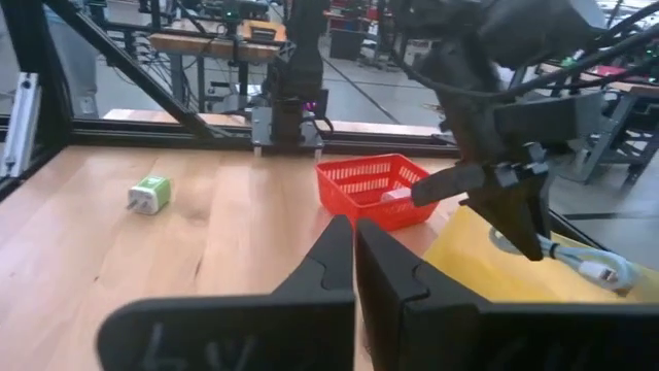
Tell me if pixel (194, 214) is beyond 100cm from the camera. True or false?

False.

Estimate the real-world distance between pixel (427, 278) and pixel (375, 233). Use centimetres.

2.6cm.

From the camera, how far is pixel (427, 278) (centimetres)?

7.0cm.

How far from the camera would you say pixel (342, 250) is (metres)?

0.081m.

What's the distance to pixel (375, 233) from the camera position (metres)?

0.094m.

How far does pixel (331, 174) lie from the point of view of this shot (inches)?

17.9in.

